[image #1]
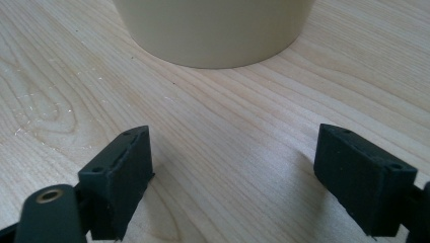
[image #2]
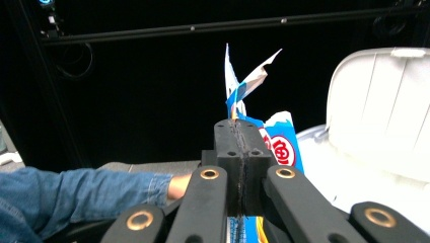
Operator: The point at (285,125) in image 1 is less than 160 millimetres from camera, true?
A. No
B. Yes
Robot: B.
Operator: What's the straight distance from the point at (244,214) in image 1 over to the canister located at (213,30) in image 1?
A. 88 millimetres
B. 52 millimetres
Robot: A.
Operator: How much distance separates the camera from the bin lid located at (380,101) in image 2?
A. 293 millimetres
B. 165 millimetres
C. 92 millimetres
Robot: A.
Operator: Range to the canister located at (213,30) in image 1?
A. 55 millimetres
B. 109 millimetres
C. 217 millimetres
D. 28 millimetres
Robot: B.
